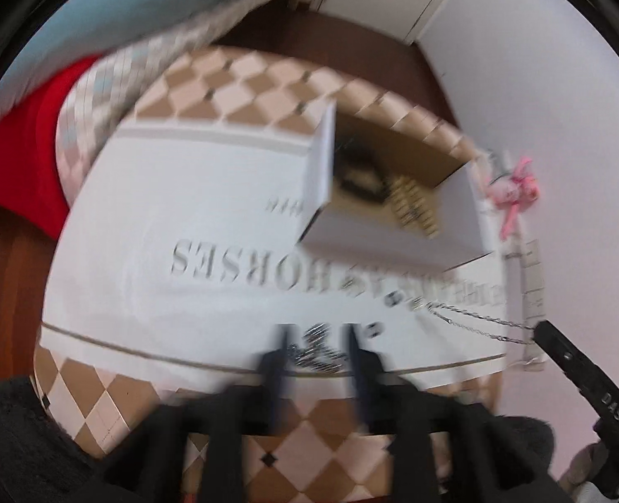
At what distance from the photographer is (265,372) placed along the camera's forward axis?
0.084 metres

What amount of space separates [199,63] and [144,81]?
9.4cm

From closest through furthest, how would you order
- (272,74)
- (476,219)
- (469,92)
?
(476,219) → (272,74) → (469,92)

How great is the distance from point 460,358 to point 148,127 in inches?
18.01

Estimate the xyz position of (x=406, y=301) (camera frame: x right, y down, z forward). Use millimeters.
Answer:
(100, 51, 244)

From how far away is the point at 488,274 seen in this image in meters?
0.295

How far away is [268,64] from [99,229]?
1.057ft

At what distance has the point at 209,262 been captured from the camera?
0.675 feet

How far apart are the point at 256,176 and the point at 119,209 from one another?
0.144m

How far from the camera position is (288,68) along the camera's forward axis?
315mm

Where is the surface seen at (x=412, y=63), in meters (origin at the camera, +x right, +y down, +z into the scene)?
(0.758, -1.432, 1.408)

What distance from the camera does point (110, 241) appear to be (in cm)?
18.4

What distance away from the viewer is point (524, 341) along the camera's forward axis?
581 millimetres

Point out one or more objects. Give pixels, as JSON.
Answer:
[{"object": "thin silver chain", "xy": [481, 317]}]

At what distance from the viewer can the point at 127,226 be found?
7.59 inches

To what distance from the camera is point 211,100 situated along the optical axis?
0.857 ft

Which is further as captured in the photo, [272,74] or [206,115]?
[272,74]

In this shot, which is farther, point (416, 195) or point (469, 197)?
point (416, 195)
